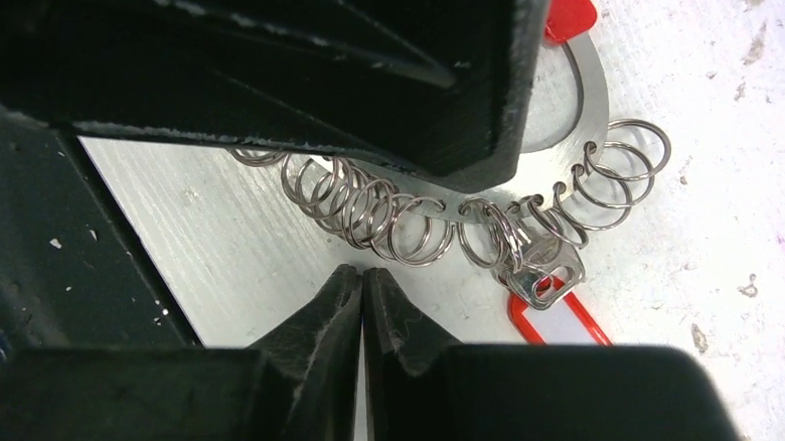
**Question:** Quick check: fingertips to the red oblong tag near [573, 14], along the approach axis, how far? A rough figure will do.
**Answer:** 5 centimeters

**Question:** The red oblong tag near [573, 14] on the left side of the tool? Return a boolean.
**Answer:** false

